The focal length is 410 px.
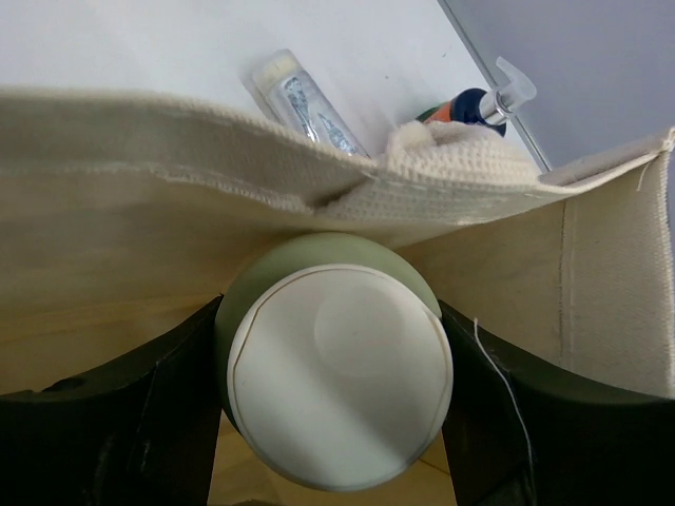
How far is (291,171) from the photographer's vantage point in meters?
0.09

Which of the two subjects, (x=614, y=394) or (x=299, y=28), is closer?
(x=614, y=394)

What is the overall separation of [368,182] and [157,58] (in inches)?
14.52

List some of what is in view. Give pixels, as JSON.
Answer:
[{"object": "sage-green cylindrical bottle", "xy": [316, 263]}]

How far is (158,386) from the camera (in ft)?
0.27

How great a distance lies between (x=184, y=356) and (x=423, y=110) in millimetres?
476

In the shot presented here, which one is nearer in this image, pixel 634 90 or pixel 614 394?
pixel 614 394

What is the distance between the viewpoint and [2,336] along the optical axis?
0.742ft

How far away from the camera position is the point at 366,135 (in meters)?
0.46

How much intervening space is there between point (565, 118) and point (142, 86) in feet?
1.87

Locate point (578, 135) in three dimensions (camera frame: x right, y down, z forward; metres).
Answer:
(0.356, -0.181, 0.606)

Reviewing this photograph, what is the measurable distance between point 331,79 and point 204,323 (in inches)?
15.75

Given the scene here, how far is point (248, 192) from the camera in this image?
9.7cm

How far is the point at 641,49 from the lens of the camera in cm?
50.2

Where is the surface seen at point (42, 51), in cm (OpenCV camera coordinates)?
(-24.2, -16.8, 33.2)

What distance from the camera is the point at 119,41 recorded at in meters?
0.36

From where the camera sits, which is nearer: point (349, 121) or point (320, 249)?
point (320, 249)

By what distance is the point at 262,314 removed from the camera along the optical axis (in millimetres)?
90
